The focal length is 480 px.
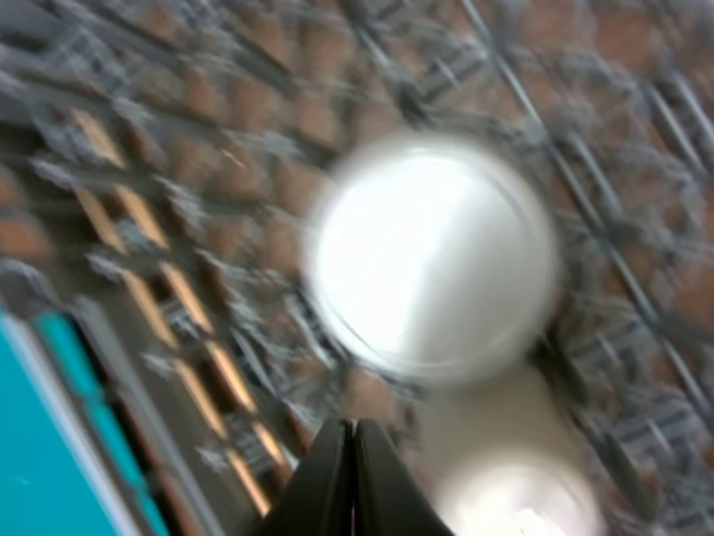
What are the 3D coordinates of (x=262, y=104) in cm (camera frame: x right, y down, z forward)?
(-5.7, -9.8, 28.8)

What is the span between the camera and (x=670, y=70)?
0.763ft

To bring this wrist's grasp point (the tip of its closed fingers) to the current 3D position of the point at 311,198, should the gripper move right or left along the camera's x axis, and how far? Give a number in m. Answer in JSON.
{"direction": "left", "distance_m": 0.026}

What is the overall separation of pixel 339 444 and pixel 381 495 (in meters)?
0.017

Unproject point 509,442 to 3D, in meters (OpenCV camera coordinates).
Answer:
(0.054, 0.062, 0.173)

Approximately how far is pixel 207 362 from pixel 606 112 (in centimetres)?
27.3

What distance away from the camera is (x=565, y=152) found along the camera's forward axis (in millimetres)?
249

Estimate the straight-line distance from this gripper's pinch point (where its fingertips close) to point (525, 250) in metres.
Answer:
0.104

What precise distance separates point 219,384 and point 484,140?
0.221 meters

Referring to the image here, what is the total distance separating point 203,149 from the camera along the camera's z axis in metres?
0.301

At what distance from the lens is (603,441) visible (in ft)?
0.854

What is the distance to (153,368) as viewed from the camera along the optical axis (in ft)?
0.940

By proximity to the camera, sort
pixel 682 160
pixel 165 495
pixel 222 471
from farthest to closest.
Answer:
pixel 165 495
pixel 222 471
pixel 682 160

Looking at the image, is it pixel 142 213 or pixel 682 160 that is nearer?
pixel 682 160

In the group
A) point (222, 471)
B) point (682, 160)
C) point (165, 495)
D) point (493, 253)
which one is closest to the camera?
point (493, 253)

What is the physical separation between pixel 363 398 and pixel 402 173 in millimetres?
158

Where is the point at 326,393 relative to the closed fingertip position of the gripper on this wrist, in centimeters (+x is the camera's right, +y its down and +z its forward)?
(-1.8, 4.3, 20.2)

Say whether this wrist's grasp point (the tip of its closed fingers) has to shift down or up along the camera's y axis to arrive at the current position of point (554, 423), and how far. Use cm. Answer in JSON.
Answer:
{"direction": "down", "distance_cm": 2.5}

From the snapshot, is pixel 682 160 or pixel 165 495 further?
pixel 165 495

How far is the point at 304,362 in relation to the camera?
11.57 inches

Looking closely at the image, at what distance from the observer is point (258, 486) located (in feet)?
1.002

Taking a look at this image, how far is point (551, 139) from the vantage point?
25.0cm

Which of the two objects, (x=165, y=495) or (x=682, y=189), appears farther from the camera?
(x=165, y=495)

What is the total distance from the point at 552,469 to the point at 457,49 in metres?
0.209

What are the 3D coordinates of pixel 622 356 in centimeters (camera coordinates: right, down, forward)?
(13.9, 4.6, 25.4)

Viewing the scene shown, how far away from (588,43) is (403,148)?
0.129 m

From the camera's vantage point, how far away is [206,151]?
301 millimetres
